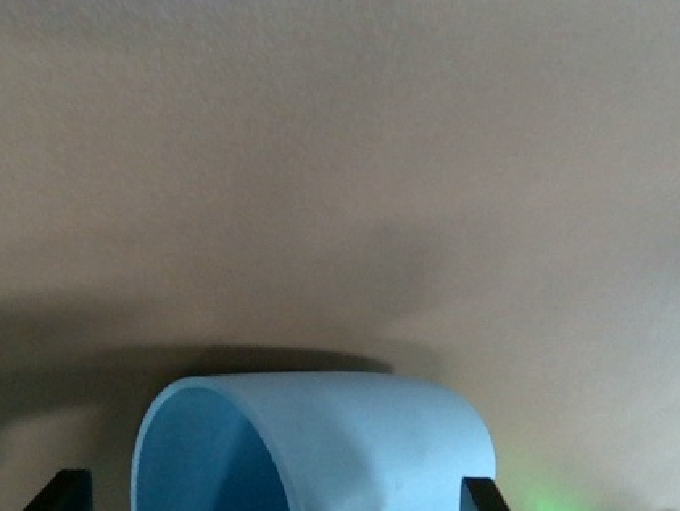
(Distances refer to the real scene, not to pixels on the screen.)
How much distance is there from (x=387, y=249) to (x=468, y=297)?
0.192ft

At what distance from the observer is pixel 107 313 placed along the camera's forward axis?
159mm

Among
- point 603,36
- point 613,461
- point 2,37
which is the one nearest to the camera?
point 2,37

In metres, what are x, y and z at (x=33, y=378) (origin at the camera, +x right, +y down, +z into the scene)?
(-0.079, 0.031, 0.156)

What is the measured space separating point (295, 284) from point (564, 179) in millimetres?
121

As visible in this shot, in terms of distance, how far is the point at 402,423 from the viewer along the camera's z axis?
0.180 m

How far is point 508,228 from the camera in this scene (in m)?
0.241

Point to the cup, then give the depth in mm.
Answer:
(360, 479), 154 mm

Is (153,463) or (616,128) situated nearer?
(153,463)

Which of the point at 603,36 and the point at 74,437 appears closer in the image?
the point at 74,437

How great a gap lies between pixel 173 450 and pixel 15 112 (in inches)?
4.27

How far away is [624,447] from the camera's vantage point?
1.568 feet

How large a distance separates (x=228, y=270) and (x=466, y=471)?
96 mm

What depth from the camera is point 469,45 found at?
0.183 meters

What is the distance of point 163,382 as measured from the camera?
7.13 inches

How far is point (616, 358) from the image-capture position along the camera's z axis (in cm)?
37.6

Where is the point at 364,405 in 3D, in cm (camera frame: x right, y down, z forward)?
(0.7, 4.3, 17.7)

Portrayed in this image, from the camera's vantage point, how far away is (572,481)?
1.479 ft
